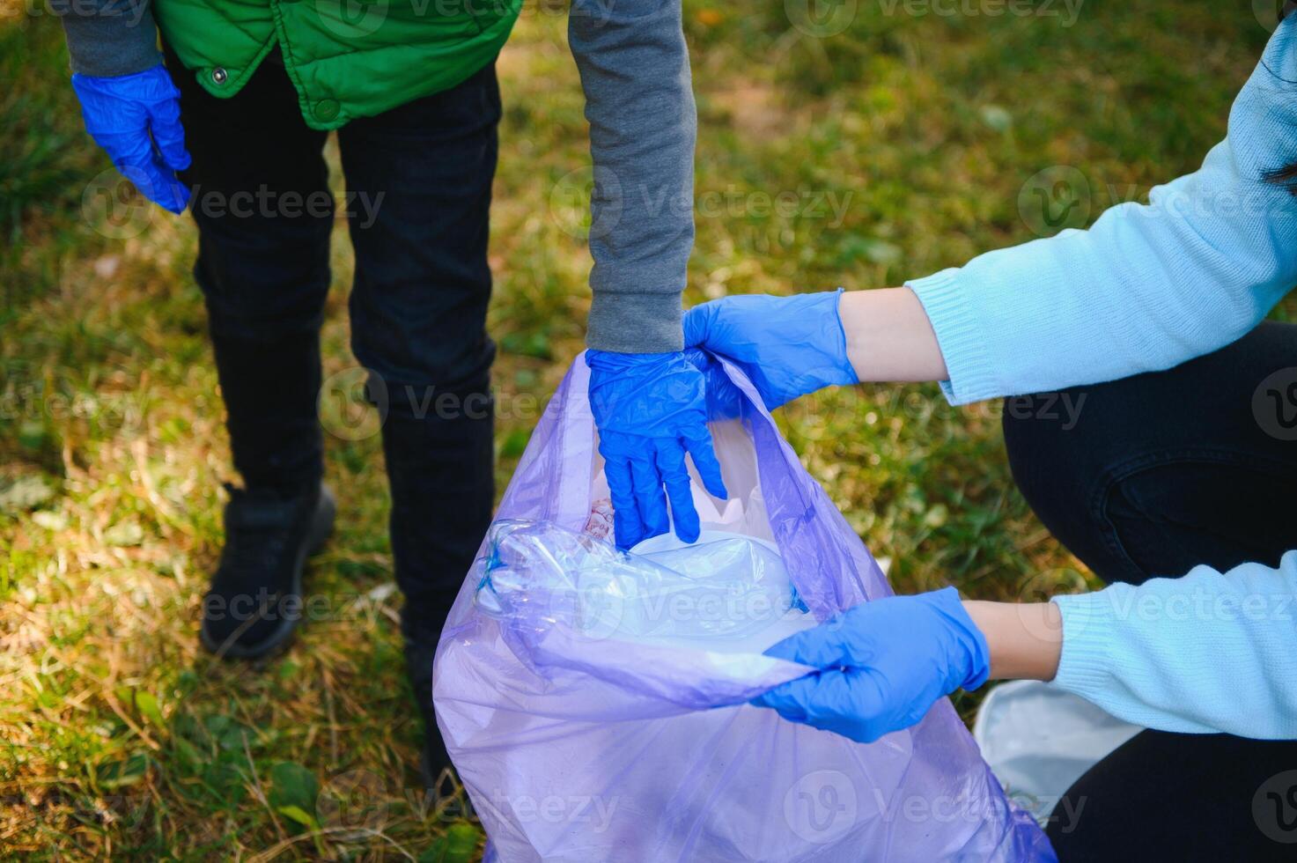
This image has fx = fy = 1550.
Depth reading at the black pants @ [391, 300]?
The black pants @ [391, 300] sits about 4.2 feet away.
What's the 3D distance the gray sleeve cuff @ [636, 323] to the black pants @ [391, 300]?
It's about 0.8 feet.
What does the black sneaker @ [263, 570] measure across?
0.3 feet wide.
